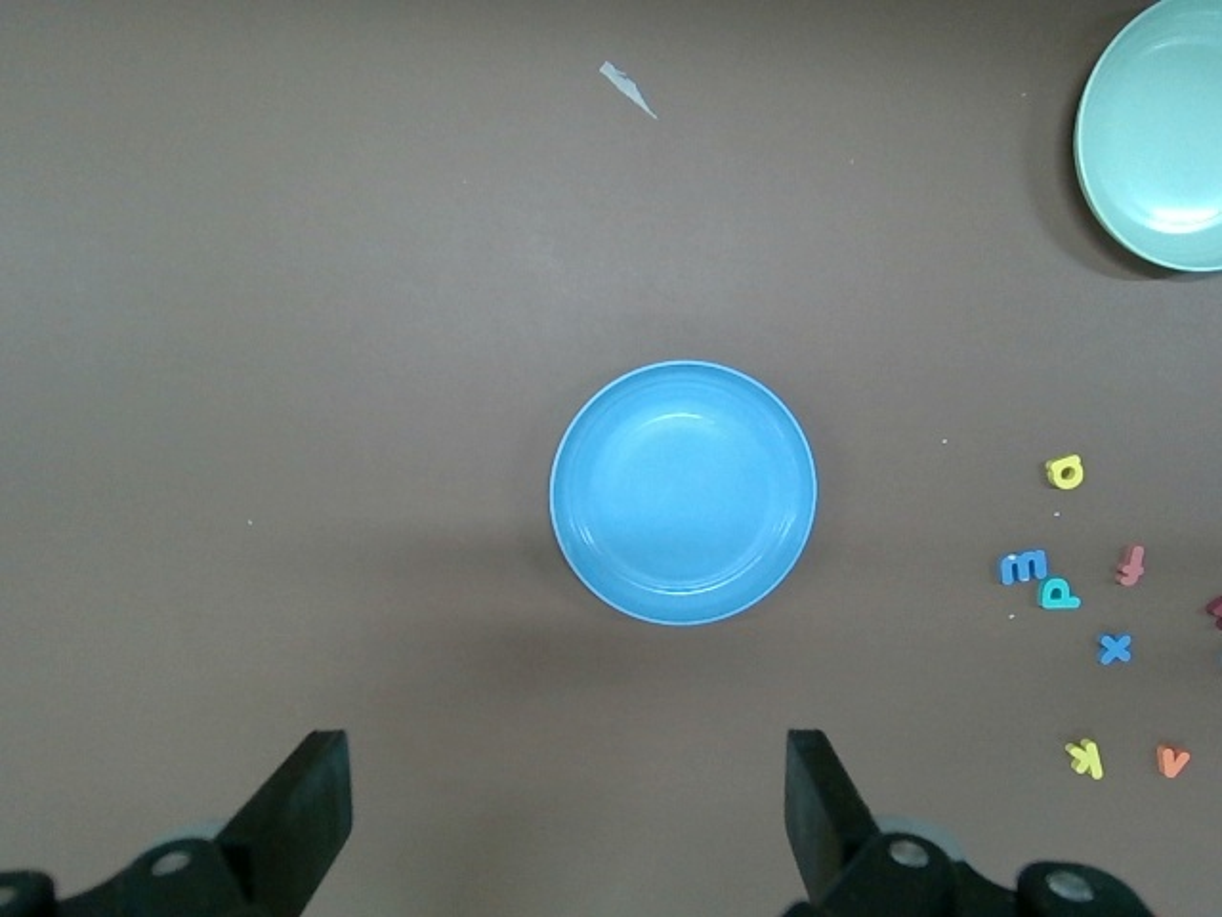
Before I do anything, I need to know how wide the blue plate near 684,488 is. I'd estimate 19.7 centimetres.
how far away is the blue plate near 684,488 from the camera in this shot 56.3 centimetres.
